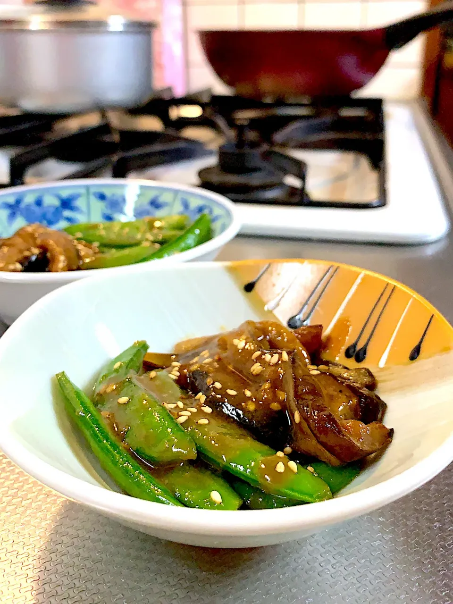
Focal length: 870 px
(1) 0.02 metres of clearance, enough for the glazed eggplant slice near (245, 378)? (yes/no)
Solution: No
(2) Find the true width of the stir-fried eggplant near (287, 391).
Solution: Probably around 0.041 metres.
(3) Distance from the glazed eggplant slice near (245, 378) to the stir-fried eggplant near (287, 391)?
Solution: Around 0.018 metres, point to point.
